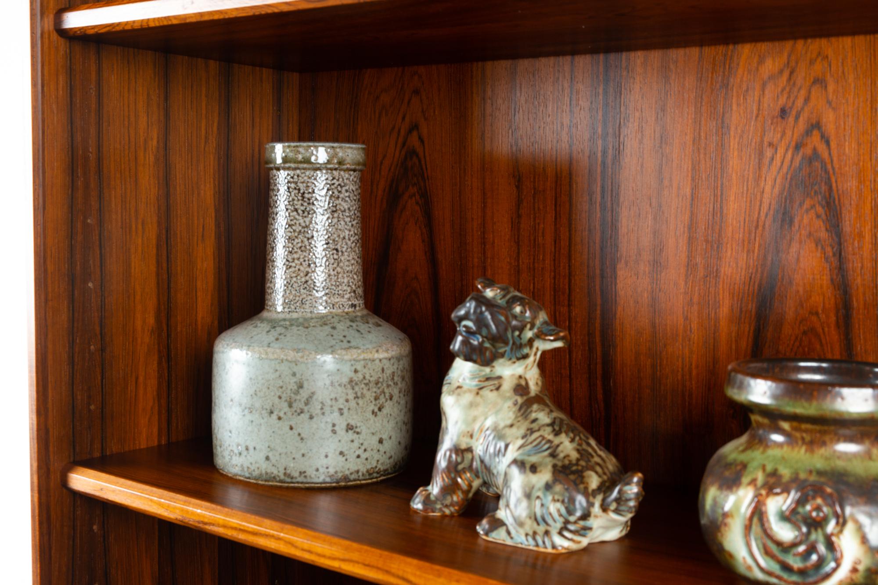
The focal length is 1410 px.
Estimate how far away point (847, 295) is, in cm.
87.9
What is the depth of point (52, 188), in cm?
94.1
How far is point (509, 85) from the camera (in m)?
1.002
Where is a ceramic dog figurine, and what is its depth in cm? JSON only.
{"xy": [519, 436], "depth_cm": 84.1}
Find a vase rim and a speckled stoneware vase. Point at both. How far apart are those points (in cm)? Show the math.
Vase rim: at (315, 156), depth: about 94.2 cm
Speckled stoneware vase: at (313, 343), depth: about 91.7 cm
Offset in the image plane: about 12.5 cm
Depth offset = 94.2 - 91.7 = 2.5 cm
Straight-line distance = sqrt(offset in the image plane^2 + depth offset^2) = sqrt(12.5^2 + 2.5^2) = 12.7 cm
